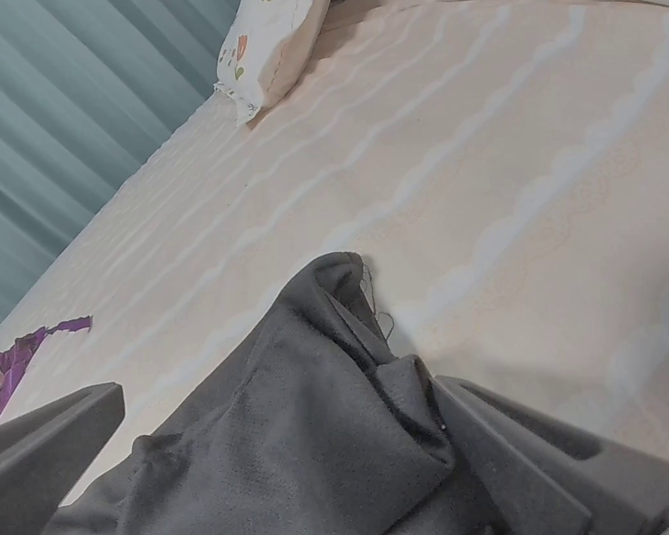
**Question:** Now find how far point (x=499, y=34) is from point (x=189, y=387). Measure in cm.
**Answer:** 37cm

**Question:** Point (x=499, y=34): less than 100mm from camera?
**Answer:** nope

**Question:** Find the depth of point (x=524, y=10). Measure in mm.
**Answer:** 232mm

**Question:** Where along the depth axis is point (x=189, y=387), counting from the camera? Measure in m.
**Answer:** 0.21m

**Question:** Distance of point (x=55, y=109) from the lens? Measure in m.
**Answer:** 1.02m

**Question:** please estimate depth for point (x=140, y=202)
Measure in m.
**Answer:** 0.66m

